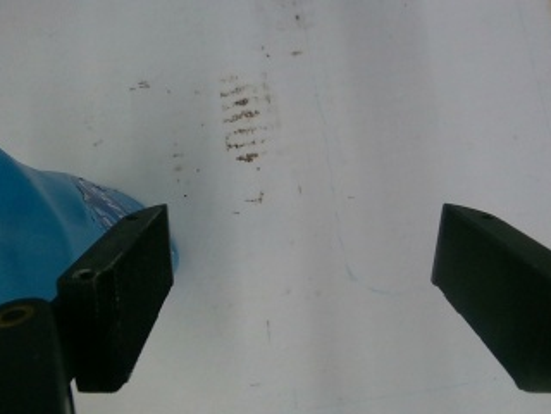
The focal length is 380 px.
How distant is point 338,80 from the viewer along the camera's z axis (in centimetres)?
30.2

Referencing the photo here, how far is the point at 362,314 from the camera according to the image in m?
0.279

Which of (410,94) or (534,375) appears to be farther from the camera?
(410,94)

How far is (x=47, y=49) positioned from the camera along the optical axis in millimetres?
301

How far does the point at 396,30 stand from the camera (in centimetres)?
30.9

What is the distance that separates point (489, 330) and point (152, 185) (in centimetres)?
25.4

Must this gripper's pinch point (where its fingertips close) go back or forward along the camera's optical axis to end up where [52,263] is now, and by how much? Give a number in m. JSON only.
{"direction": "forward", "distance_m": 0.019}

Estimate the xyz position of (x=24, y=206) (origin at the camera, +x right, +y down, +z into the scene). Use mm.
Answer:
(-87, 0, 127)

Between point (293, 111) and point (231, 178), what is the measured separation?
2.87 inches

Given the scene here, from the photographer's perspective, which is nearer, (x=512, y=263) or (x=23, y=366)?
(x=23, y=366)

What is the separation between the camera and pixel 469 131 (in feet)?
0.982

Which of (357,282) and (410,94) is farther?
(410,94)

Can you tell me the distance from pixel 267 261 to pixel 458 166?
6.56 inches

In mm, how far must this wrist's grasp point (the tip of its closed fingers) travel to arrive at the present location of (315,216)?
177

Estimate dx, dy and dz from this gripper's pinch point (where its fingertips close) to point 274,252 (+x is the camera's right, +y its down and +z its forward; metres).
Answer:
(-0.007, 0.028, 0.171)

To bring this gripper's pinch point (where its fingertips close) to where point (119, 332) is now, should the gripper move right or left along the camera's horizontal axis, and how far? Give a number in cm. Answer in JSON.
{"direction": "left", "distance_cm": 3.6}

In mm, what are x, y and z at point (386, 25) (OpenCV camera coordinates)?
(92, -150, 309)

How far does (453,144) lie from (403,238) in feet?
0.283

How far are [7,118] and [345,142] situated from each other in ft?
0.886

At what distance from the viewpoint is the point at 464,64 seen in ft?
1.005

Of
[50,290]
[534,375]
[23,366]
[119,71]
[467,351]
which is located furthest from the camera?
[119,71]

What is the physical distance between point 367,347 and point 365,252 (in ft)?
0.227

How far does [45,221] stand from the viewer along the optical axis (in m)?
0.131

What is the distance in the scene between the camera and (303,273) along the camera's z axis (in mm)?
282

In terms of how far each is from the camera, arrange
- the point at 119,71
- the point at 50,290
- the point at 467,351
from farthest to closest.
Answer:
the point at 119,71 → the point at 467,351 → the point at 50,290

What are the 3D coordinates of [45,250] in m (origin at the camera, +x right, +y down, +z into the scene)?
(-0.081, 0.015, 0.129)

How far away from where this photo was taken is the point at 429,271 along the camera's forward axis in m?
0.284
